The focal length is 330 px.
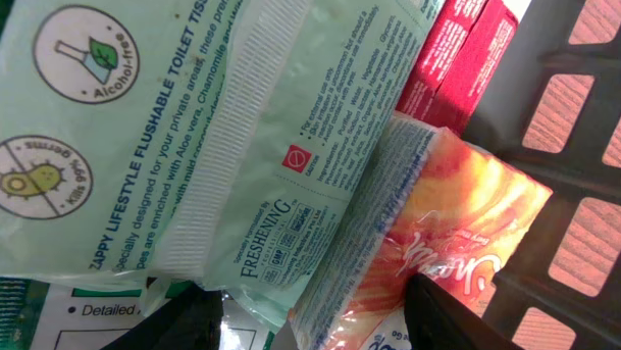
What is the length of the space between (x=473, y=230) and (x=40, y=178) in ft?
0.313

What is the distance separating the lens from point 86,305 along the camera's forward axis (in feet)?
0.245

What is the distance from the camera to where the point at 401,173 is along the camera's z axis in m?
0.078

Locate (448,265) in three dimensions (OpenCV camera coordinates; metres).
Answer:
(0.039, 0.026, 0.093)

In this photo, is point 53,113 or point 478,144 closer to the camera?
point 53,113

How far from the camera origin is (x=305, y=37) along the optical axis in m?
0.064

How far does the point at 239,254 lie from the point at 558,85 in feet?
0.375

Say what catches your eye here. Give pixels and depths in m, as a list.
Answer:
- pale green flushable-tissue pack (186, 143): 0.055 m
- orange-and-white packet (461, 214): 0.086 m

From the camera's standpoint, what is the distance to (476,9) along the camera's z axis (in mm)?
99

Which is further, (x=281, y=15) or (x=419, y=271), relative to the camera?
(x=419, y=271)

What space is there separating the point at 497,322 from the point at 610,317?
28 mm

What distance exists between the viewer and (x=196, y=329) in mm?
76

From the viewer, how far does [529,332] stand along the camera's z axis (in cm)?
9.8

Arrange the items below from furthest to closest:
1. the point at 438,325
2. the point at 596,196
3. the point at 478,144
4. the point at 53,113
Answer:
the point at 478,144 → the point at 596,196 → the point at 438,325 → the point at 53,113

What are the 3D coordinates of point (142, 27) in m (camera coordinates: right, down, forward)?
(-0.026, -0.022, 0.050)

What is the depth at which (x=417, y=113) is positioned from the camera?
10.2 centimetres

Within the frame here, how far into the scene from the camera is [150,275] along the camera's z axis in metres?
0.061
